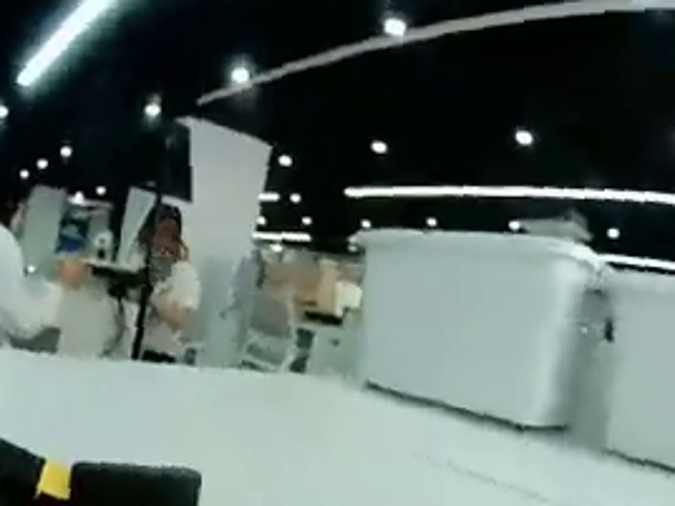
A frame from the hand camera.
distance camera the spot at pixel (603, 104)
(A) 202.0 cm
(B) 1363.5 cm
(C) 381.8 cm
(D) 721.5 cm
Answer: C
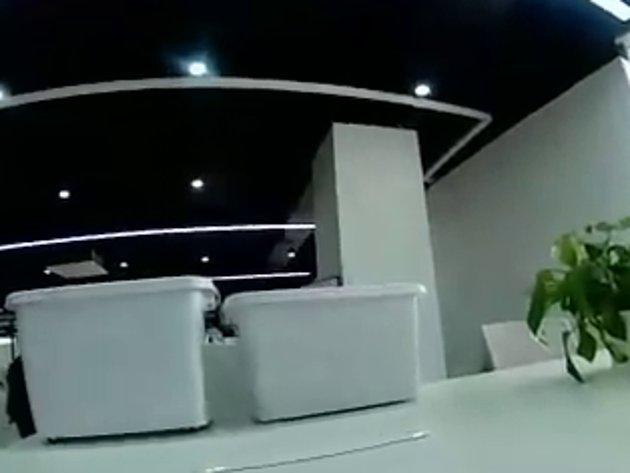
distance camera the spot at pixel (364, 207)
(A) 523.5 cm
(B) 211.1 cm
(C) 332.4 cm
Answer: C
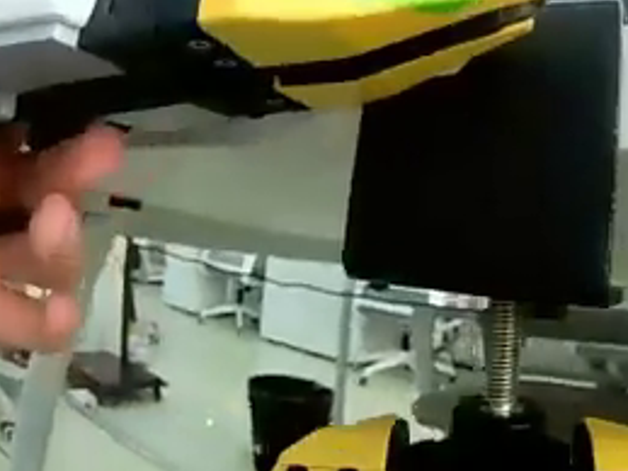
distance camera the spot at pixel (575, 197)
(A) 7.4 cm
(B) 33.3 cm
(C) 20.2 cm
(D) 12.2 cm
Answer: A
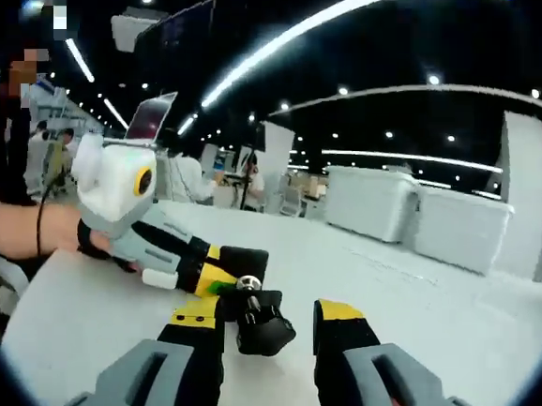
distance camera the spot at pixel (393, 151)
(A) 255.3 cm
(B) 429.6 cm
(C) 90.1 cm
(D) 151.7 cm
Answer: B
